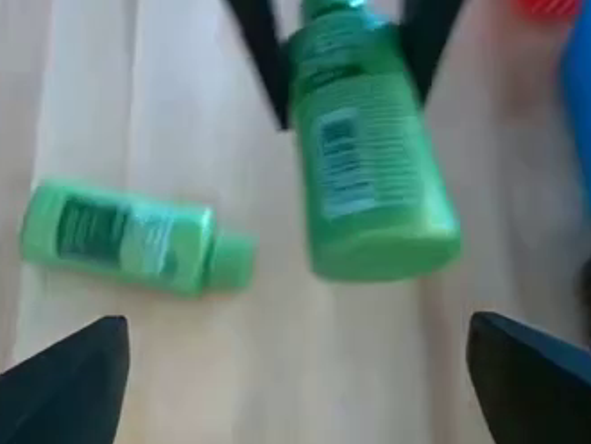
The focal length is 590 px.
<question>Along the gripper's forward direction, how far do the fingertips have left to the green Pert bottle seen at column 380, row 213 in centimetres?</question>
<answer>3.7</answer>
<question>For the next grasp on the green Pert bottle seen at column 380, row 213, shift left or shift right?</question>
<answer>right</answer>
<question>Up-down offset from the TCP line to the green Pert bottle seen at column 380, row 213, per the wrist camera in centimetres? Use signs: + is up.</question>
<answer>1.5</answer>
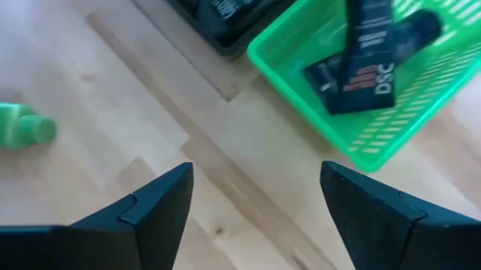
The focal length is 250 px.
<question>Along the gripper's forward direction, how far do the fingertips have left to the green bottle in centimetres?</question>
<answer>8.8</answer>
<question>For the next grasp on the green bottle, shift left or shift right?</question>
<answer>left</answer>
<question>Up-down offset from the TCP line to the green basket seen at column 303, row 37, per the wrist camera in centimetres? Use signs: + is up.</question>
<answer>6.0</answer>
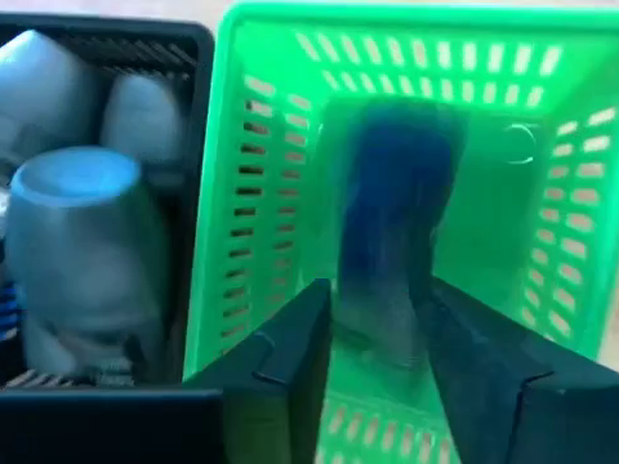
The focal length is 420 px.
<question>Along the gripper's forward direction, how far do the fingertips have left to the green basket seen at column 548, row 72 in centimetres?</question>
<answer>3.3</answer>
<question>For the next grasp on the green basket, shift left or shift right?</question>
<answer>right</answer>
<question>Up-down offset from the TCP line to the green basket, per the wrist camera in centimetres? Positive means up.</question>
<answer>5.6</answer>
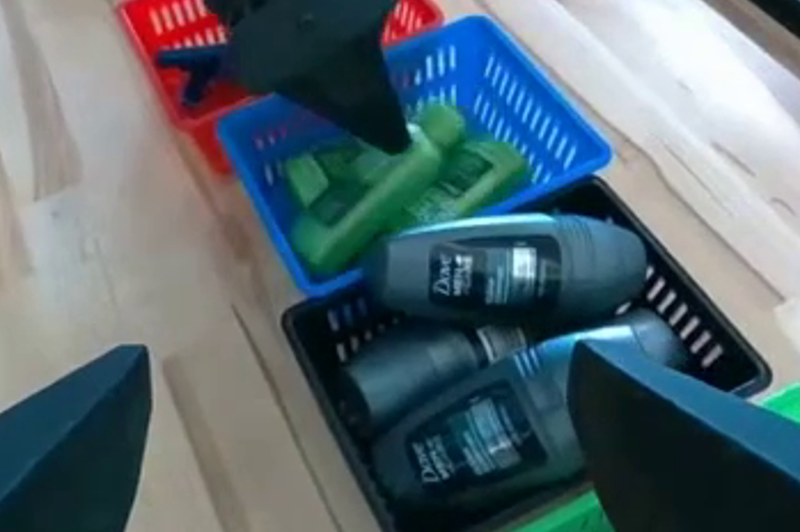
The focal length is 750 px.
<question>Along the gripper's forward direction, how far do the fingertips have left to the green bottle seen at column 484, row 168 in centimetres?</question>
<answer>26.7</answer>
<question>For the next grasp on the red basket seen at column 168, row 21, shift left or shift right?</question>
<answer>left</answer>
<question>Up-down offset from the TCP line to the red basket seen at column 168, row 21, per the wrist camera in centimetres? Count up as positive.</question>
<answer>3.2</answer>
